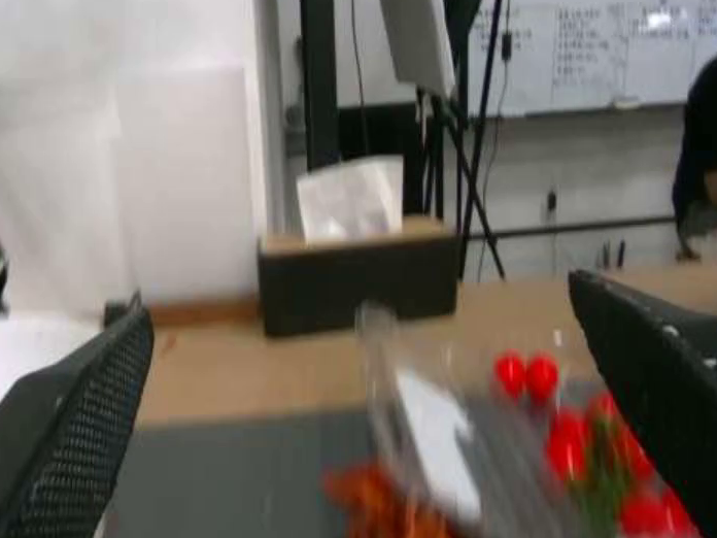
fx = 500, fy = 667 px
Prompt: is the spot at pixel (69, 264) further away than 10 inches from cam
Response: yep

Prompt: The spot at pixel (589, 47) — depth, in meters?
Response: about 2.339 meters

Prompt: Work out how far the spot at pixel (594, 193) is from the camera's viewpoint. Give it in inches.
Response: about 105.3 inches

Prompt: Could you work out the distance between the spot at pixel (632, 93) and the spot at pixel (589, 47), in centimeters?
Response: about 27.0 centimeters

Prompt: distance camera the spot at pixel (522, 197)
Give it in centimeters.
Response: about 263.3 centimeters

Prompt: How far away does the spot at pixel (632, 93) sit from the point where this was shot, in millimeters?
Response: about 2411 millimeters

